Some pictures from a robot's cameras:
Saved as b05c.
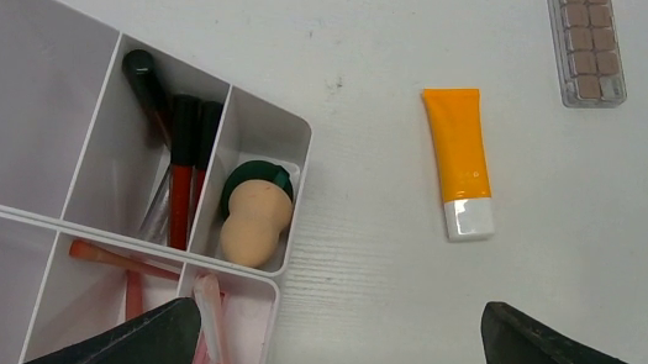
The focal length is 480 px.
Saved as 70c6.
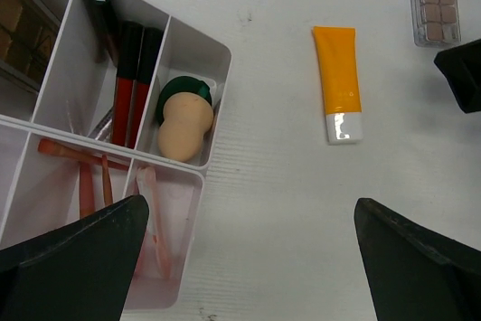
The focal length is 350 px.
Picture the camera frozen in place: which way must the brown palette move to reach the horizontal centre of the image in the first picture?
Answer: left
